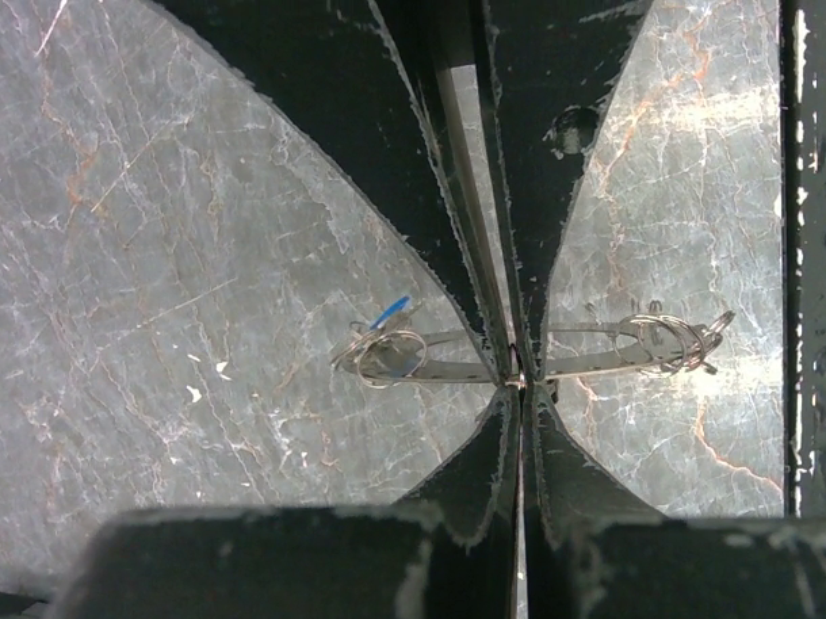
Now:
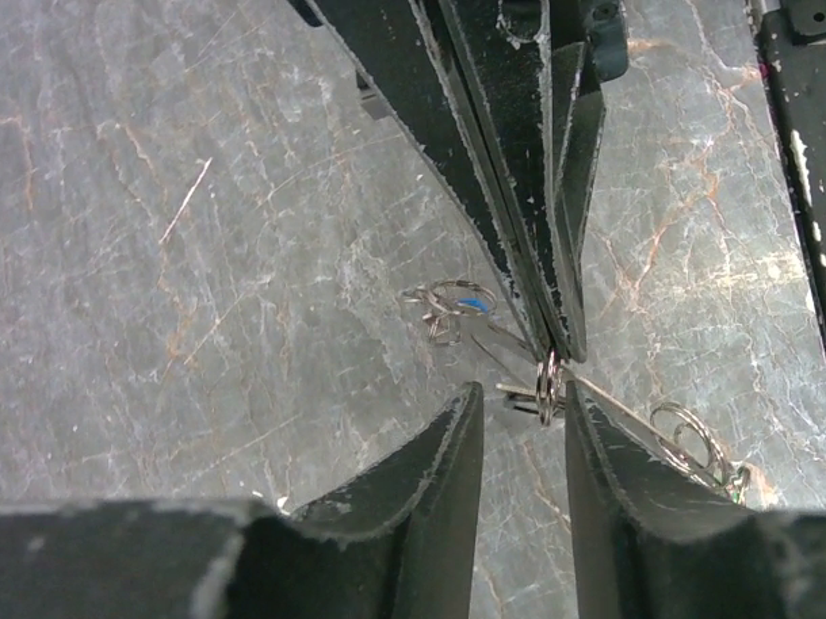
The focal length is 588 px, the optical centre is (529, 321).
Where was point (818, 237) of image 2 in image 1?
[800, 138]
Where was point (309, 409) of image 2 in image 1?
[245, 274]
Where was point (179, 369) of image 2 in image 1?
[85, 217]
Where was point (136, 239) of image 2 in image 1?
[1, 46]
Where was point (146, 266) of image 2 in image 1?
[22, 85]
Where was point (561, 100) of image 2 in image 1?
moved
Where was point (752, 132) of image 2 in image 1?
[755, 5]
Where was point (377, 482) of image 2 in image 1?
on the gripper
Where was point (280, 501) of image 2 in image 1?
[220, 366]
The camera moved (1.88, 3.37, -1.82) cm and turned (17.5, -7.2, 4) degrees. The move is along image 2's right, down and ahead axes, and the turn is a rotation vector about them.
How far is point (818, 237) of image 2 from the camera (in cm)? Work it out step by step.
Same point in image 1: (800, 138)
Lens distortion: small
Without the rotation = (800, 138) rotated by (-17.5, 7.2, -4) degrees = (871, 297)
Disparity in y = 297 - 237 = 60 px
Pixels from centre = 297 - 321 = -24 px
Depth = (focal length * move down - pixels from centre * move ahead) / disparity = (588 * 3.37 - (-24) * (-1.82)) / 60 = (1981.56 - 43.68) / 60 = 1937.88 / 60 = 32.3 cm
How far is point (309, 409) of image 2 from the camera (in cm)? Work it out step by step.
Same point in image 1: (245, 274)
Lens distortion: small
Without the rotation = (245, 274) rotated by (-17.5, 7.2, -4) degrees = (329, 471)
Disparity in y = 471 - 409 = 62 px
Pixels from centre = 471 - 321 = 150 px
Depth = (focal length * move down - pixels from centre * move ahead) / disparity = (588 * 3.37 - 150 * (-1.82)) / 62 = (1981.56 - (-273)) / 62 = 2254.56 / 62 = 36.4 cm
